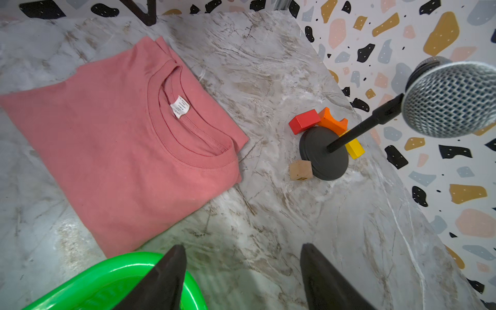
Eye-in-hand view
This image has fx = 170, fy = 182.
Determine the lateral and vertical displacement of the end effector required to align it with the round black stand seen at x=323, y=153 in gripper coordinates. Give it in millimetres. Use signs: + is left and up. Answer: -156, -67
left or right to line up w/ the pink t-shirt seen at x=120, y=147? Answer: left
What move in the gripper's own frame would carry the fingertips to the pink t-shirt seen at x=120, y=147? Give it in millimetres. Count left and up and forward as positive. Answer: 190, -22, 176
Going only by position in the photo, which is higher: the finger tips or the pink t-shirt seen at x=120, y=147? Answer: the pink t-shirt seen at x=120, y=147
